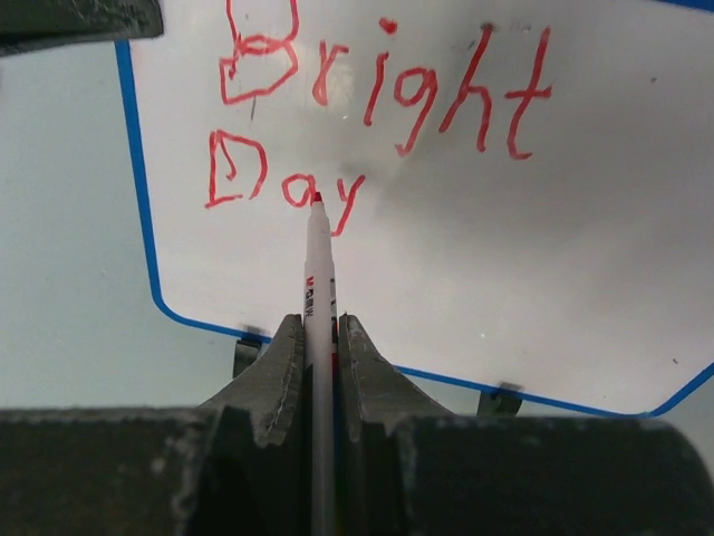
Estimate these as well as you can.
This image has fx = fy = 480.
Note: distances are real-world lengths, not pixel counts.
[INFO] measured distance the point at (190, 394) to the point at (558, 369): 8.4 inches
[INFO] viewer distance to the point at (190, 394): 11.4 inches
[INFO] camera depth of the point at (558, 369): 10.3 inches
[INFO] farther from viewpoint the point at (191, 74) vs the point at (560, 404): the point at (560, 404)
